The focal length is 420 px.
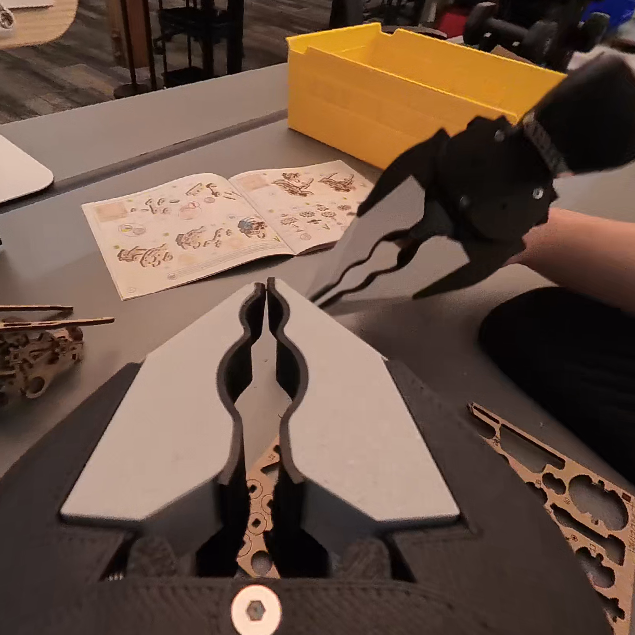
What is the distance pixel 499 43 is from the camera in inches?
38.11

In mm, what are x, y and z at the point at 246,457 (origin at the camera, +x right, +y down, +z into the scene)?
(-42, 79, 231)

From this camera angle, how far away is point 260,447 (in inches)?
9.36

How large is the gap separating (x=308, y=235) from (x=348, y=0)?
1.03 meters

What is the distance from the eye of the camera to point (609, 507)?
25.7 cm

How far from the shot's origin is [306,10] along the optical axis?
4.60 meters

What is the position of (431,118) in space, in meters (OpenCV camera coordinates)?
(0.112, -0.203, 0.450)

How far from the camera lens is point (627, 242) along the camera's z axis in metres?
0.33

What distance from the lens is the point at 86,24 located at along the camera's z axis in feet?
10.74

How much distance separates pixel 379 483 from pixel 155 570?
1.44 inches

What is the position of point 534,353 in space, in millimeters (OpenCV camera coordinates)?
(146, 26, 310)

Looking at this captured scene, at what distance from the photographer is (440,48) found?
1.952 feet

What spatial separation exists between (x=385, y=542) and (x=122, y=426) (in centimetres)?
5.0

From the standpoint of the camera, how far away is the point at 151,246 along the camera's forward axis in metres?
0.34

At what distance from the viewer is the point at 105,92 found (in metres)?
2.34
